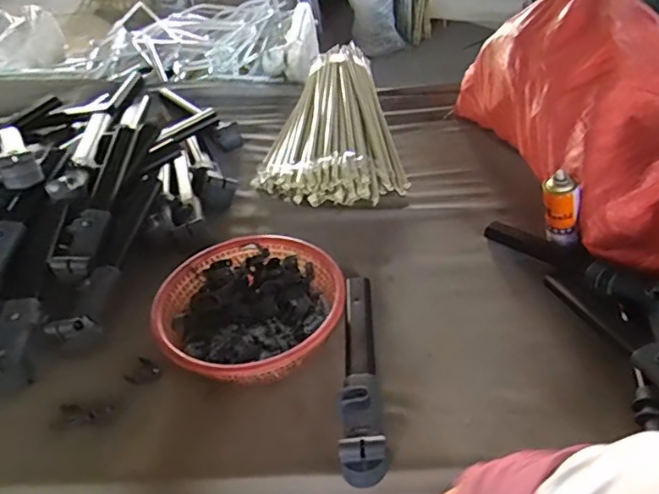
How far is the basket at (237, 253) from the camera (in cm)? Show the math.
Edges: (150, 309), (344, 309)
Physical size ≈ 33.5 cm
Apparent size = 344 - 150 = 194 px
Focal length ≈ 530 px
Distance from the camera = focal length * physical size / apparent size = 530 * 33.5 / 194 = 91.5 cm
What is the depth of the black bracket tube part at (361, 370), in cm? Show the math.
Edges: (365, 276), (363, 487)
Physical size ≈ 34.0 cm
Apparent size = sqrt((365 - 363)^2 + (487 - 276)^2) = 211 px
Distance from the camera = focal length * physical size / apparent size = 530 * 34.0 / 211 = 85.4 cm
